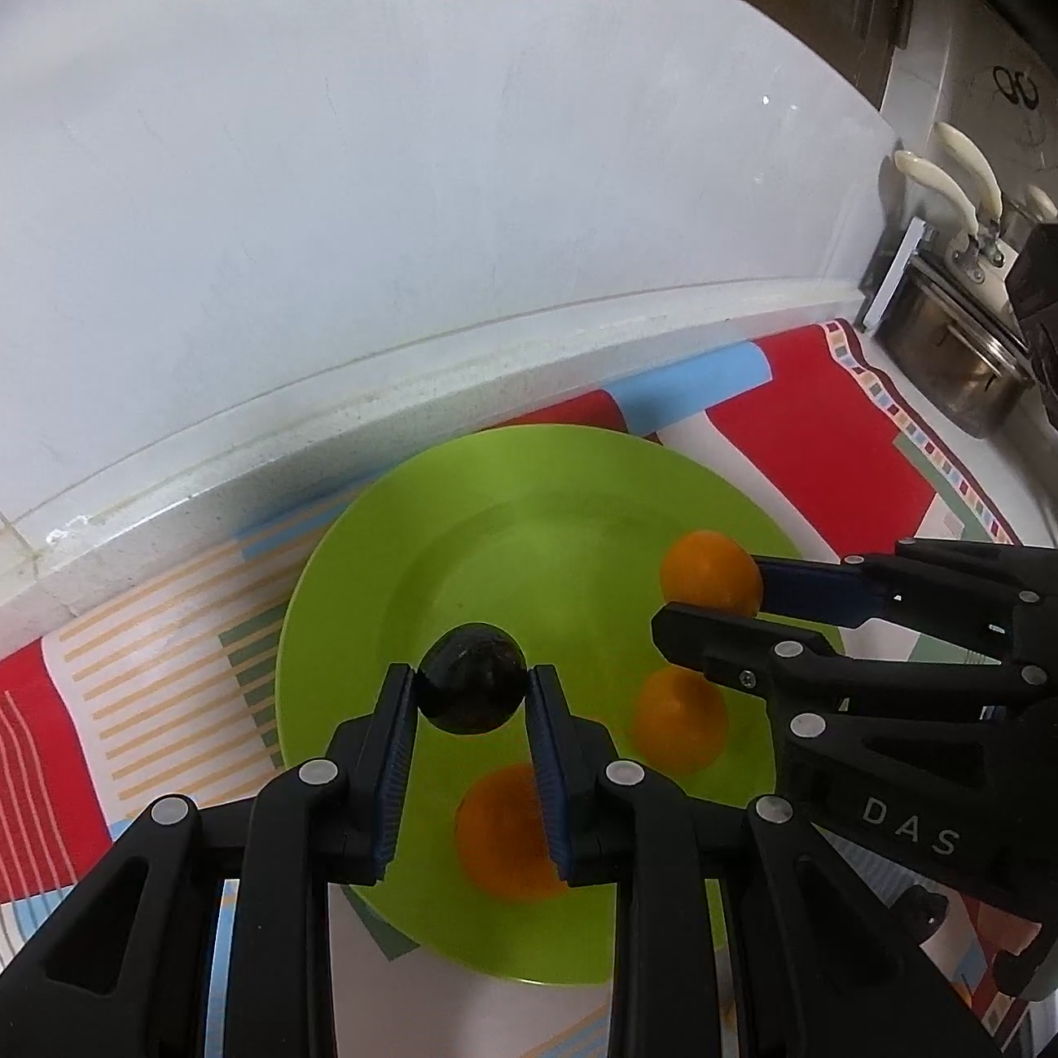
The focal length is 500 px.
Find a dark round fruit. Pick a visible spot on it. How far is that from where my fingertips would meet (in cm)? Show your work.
Where the fingertips would meet: at (469, 682), depth ≈ 13.1 cm
Dark round fruit: at (473, 680), depth ≈ 10.7 cm
Ahead = object depth − fingertip depth = 10.7 − 13.1 = -2.4 cm
Right of the fingertips ≈ 0.1 cm
Down from the fingertips ≈ -0.7 cm
Total distance = √(ahead² + right² + down²) = √((-2.4)² + 0.1² + (-0.7)²) = 2.5 cm
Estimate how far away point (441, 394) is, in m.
0.197
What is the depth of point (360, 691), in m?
0.154
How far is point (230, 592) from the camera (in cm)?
17.5
